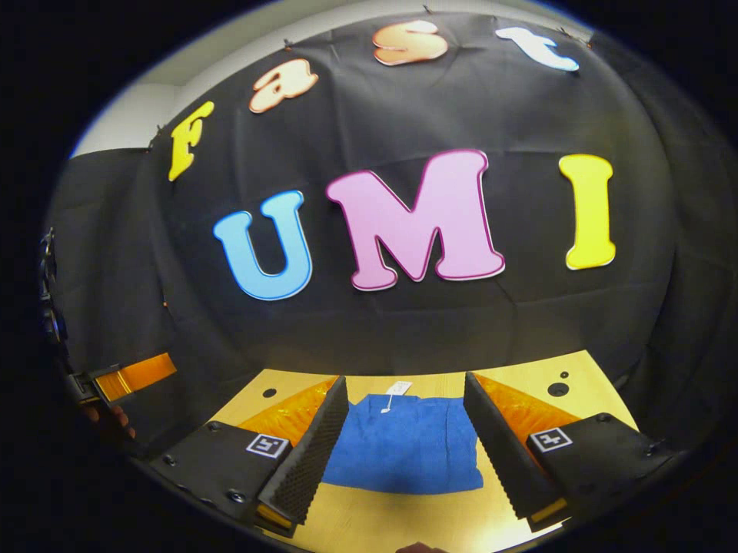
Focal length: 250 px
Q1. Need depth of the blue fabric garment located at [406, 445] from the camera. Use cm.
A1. 38.5 cm.

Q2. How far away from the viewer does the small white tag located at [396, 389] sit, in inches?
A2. 24.1 in.

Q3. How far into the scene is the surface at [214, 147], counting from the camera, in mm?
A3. 585 mm.

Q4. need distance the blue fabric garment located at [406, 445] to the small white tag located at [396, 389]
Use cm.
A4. 23.0 cm.

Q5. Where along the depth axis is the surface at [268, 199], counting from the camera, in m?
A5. 0.601 m.

